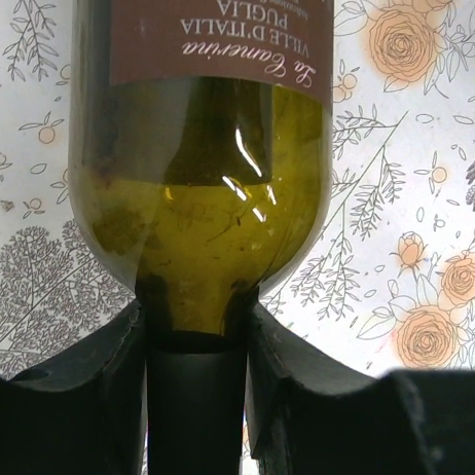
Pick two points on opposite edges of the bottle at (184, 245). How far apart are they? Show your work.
Real size ≈ 5.8 cm
Opposite edges: (88, 244), (308, 247)
Size in pixels = √((308 - 88)² + (247 - 244)²) = 220 px
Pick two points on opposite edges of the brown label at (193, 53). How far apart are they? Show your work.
Real size ≈ 5.3 cm
Opposite edges: (112, 53), (332, 53)
Size in pixels = 332 - 112 = 220 px
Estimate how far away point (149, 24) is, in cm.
8.2
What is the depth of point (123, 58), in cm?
8.5
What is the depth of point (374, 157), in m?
0.227
